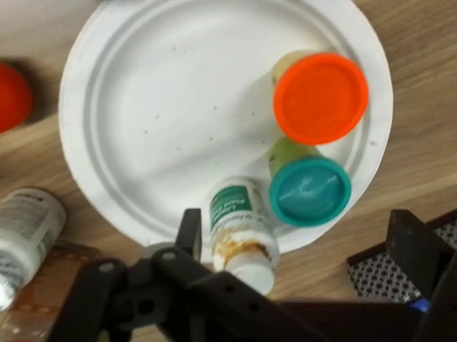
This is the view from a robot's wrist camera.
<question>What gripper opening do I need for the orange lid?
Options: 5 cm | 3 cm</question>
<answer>5 cm</answer>
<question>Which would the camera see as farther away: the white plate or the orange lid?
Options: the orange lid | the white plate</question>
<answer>the white plate</answer>
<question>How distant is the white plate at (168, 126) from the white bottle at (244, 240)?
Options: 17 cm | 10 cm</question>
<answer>10 cm</answer>
